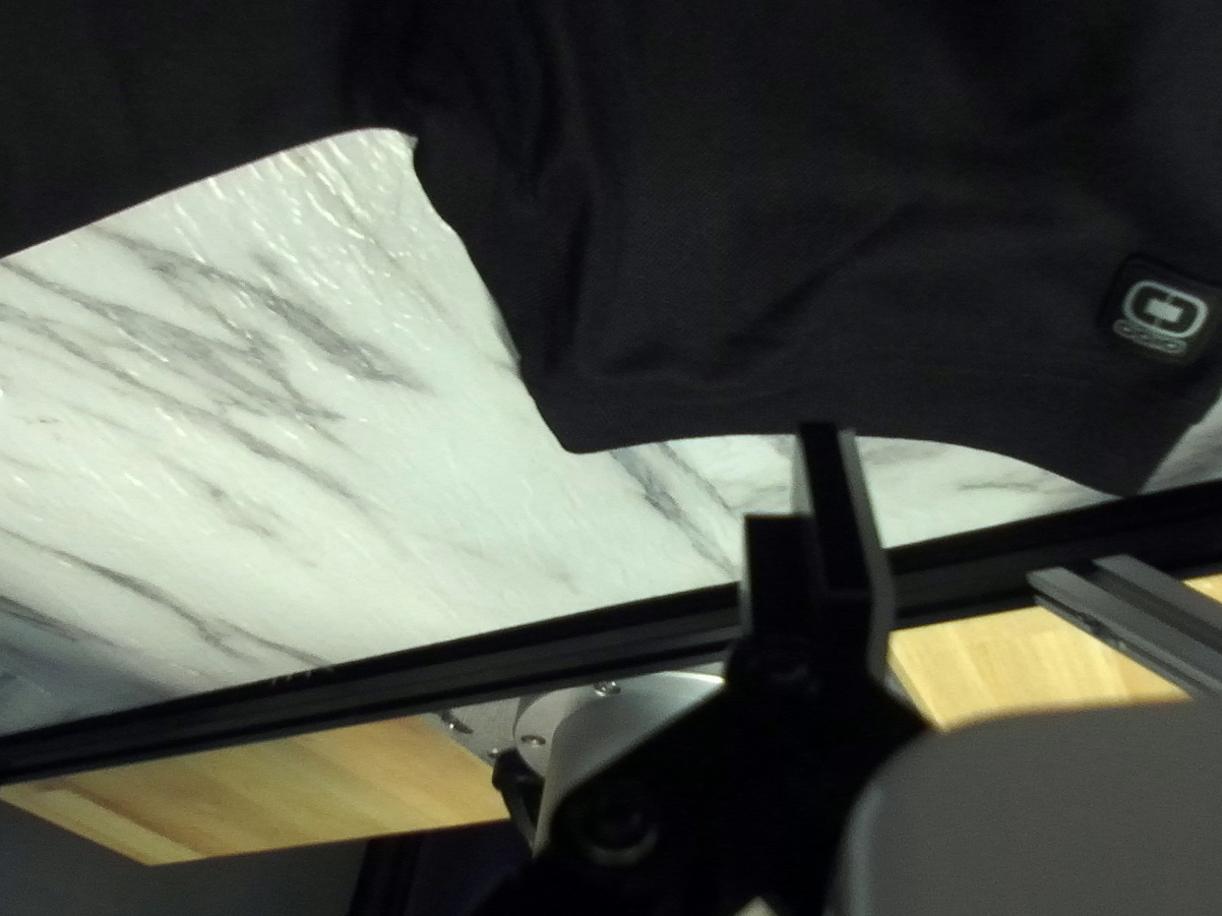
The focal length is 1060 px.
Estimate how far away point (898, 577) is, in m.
0.317
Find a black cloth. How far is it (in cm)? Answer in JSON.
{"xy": [822, 138], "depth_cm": 20.8}
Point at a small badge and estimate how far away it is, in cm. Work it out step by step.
Pixel: (1163, 312)
Endpoints: (1112, 289), (1212, 334)
Apparent size = sqrt((1212 - 1112)^2 + (334 - 289)^2) = 110 px
Real size ≈ 2.3 cm
Distance from the camera = focal length * real size / apparent size = 1060 * 2.3 / 110 = 22.2 cm
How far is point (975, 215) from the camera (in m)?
0.219
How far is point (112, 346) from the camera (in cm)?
27.2
